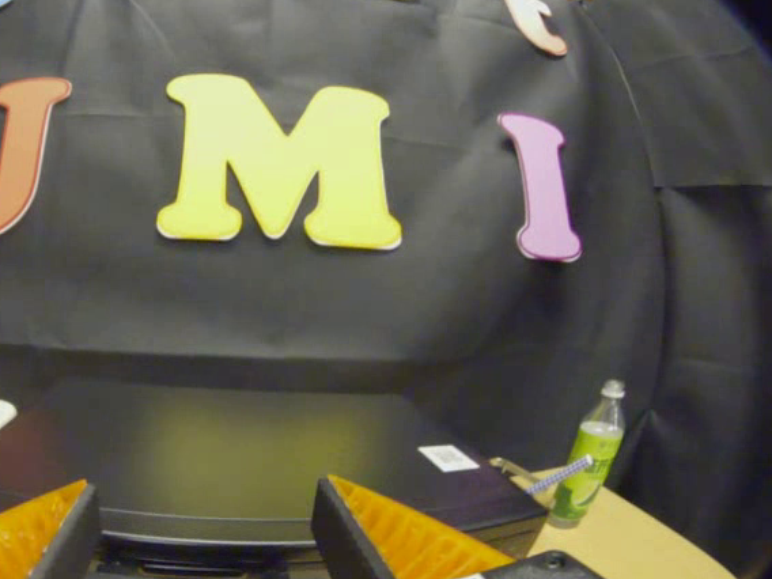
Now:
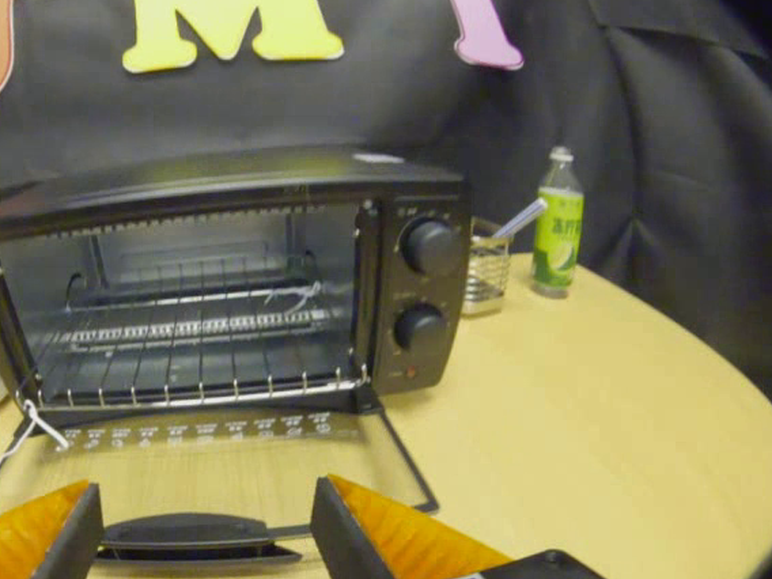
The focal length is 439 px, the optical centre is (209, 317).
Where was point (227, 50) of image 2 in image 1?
[275, 226]
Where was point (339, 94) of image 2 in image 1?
[387, 294]
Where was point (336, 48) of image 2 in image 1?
[394, 236]
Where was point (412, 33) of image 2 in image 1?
[476, 219]
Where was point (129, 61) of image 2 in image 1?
[164, 222]
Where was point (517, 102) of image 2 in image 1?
[562, 297]
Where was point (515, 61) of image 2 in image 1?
[574, 251]
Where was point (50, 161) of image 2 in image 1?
[54, 323]
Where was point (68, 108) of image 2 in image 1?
[85, 264]
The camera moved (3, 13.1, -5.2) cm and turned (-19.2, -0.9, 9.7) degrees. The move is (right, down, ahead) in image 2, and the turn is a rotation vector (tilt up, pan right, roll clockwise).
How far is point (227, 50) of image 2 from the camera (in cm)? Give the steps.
In image 1: (275, 226)
Lens distortion: too large to triangulate
Estimated depth ~ 54.4 cm
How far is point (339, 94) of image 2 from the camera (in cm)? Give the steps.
In image 1: (387, 294)
Lens distortion: too large to triangulate
Estimated depth ~ 56.6 cm
